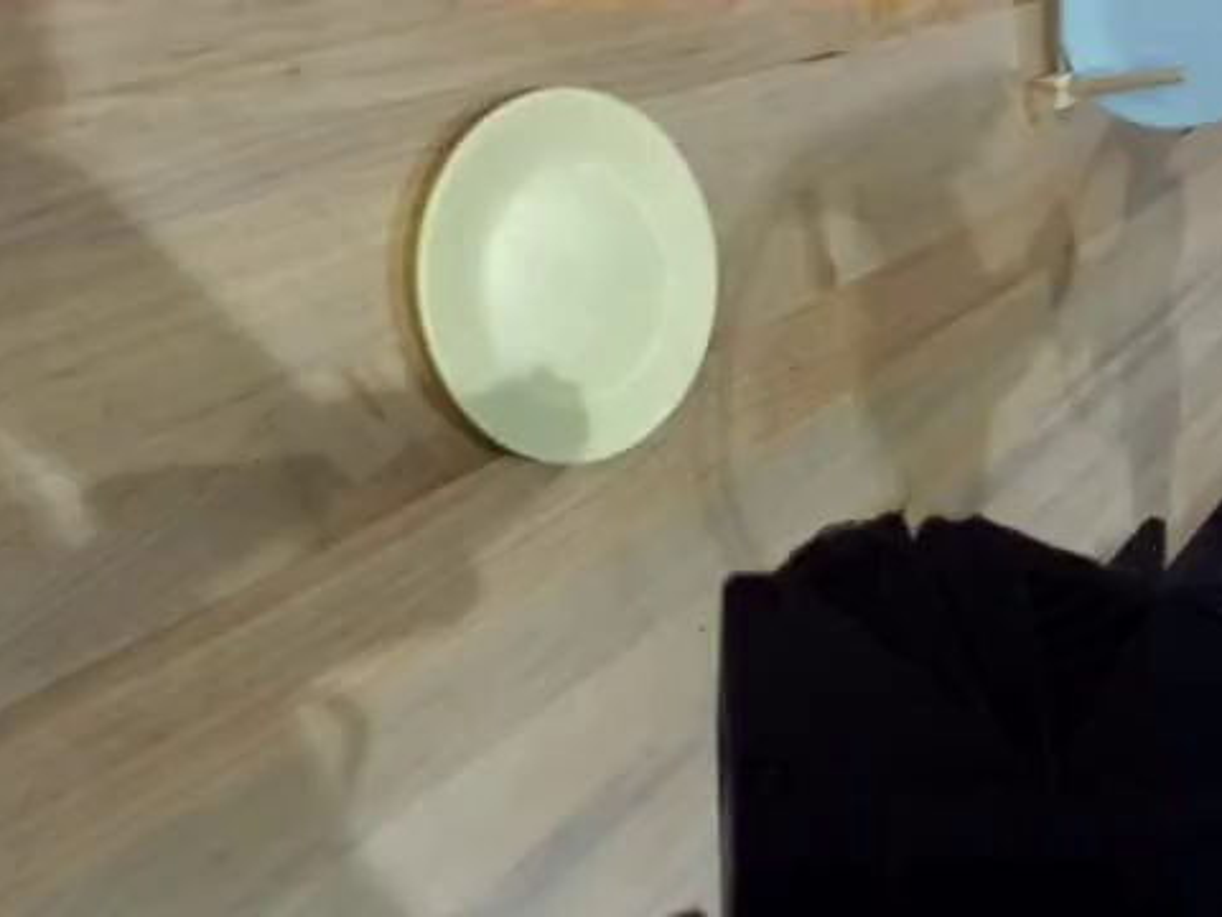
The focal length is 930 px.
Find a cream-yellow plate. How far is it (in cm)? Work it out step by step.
Pixel: (563, 258)
Opposite edges: (566, 90), (566, 462)
Size in pixels = 462 − 90 = 372 px
Physical size ≈ 11.3 cm
Depth = focal length × physical size / size in pixels = 930 × 11.3 / 372 = 28.2 cm
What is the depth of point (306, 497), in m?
0.248
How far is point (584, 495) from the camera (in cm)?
31.5
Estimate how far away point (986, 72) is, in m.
0.445
